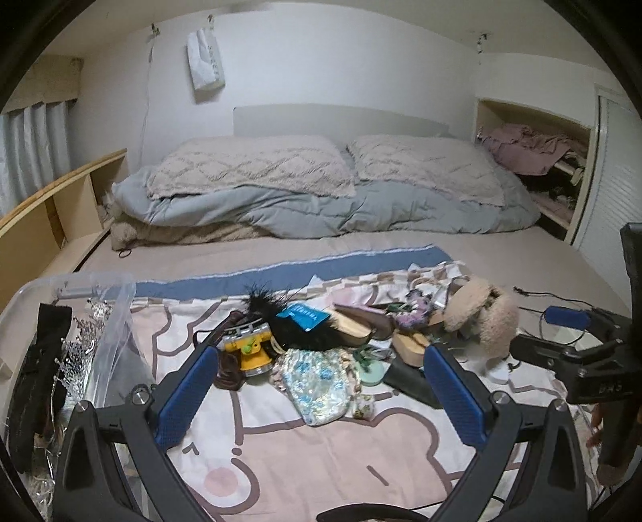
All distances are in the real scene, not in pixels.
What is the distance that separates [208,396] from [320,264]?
388 mm

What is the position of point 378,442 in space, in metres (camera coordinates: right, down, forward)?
(0.079, 0.220, 0.265)

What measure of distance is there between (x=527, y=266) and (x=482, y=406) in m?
0.871

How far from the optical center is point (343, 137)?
1045 mm

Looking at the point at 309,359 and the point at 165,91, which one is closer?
the point at 309,359

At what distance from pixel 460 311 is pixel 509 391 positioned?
0.611 feet

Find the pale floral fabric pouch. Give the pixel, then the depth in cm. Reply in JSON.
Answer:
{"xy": [317, 386], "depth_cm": 32.1}

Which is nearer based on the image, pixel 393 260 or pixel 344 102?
pixel 393 260

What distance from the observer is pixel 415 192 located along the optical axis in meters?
0.782

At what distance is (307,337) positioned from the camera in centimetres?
36.4

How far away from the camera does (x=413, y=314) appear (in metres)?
0.385

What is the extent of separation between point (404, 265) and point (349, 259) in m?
0.140

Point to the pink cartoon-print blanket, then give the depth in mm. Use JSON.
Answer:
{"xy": [321, 462], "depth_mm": 244}

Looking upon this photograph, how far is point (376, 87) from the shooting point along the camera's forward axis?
924 mm

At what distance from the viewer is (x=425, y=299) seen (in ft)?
1.336

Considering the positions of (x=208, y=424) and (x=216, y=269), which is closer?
(x=208, y=424)

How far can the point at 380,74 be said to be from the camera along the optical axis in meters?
0.880

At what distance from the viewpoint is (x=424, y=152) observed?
83.9cm

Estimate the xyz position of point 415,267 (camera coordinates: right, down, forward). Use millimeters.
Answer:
(241, -20, 586)
